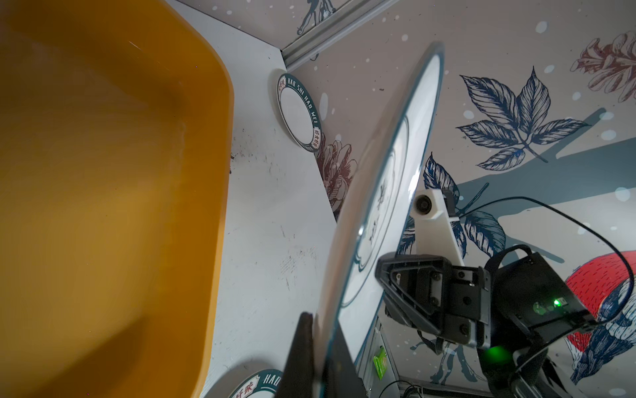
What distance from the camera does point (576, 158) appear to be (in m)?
0.414

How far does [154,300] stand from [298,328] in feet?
0.673

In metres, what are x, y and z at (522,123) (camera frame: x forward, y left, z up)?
(0.436, -0.402, 0.129)

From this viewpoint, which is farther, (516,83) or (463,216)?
(463,216)

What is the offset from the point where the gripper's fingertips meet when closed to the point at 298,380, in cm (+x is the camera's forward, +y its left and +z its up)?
(-3.3, 0.4, 0.3)

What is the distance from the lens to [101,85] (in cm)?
21.5

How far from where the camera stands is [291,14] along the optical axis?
0.478 m

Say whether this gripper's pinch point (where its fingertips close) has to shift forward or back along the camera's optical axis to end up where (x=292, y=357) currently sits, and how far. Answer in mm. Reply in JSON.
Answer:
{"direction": "back", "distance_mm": 25}

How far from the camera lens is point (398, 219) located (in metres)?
0.194

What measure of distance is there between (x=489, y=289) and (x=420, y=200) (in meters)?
0.099

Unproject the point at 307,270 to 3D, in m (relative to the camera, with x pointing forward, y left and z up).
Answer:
(0.451, 0.019, -0.144)

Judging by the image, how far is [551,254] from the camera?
468mm

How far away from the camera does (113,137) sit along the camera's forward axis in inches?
8.42

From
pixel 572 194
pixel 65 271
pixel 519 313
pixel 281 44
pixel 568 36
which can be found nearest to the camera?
pixel 65 271

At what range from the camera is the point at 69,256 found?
6.95 inches

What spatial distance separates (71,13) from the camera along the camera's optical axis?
0.201 meters

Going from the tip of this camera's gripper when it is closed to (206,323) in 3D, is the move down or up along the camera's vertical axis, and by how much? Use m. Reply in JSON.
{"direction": "down", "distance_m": 0.052}

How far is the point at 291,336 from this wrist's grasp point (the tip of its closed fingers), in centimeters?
33.1

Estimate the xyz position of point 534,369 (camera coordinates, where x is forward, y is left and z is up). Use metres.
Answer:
(0.234, -0.228, -0.172)

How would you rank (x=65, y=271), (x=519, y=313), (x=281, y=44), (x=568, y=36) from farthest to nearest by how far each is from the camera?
(x=281, y=44) > (x=568, y=36) > (x=519, y=313) > (x=65, y=271)

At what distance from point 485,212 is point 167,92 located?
24.57 inches

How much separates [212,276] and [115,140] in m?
0.155

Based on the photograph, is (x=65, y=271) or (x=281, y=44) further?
(x=281, y=44)

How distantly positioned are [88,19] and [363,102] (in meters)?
0.490

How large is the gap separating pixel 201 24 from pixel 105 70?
0.194 meters

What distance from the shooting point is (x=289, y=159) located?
48.6 centimetres

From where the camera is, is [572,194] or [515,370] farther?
[572,194]
